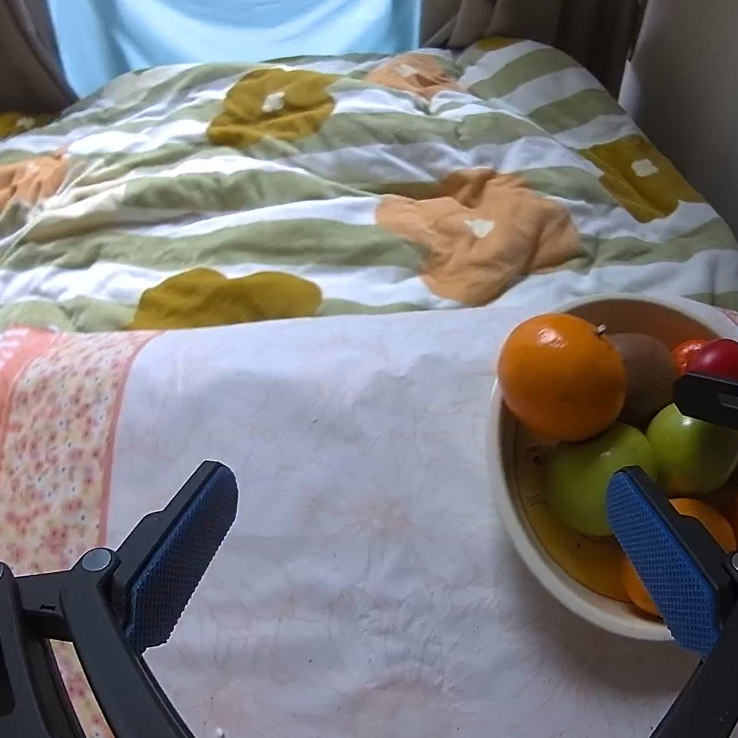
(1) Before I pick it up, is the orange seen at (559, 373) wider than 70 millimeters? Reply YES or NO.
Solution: NO
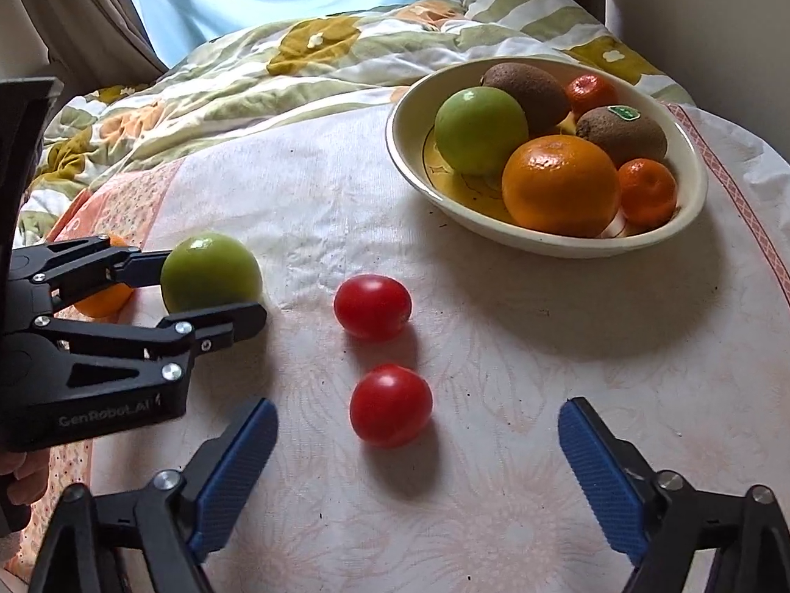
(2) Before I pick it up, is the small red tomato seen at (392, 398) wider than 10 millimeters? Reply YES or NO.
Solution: YES
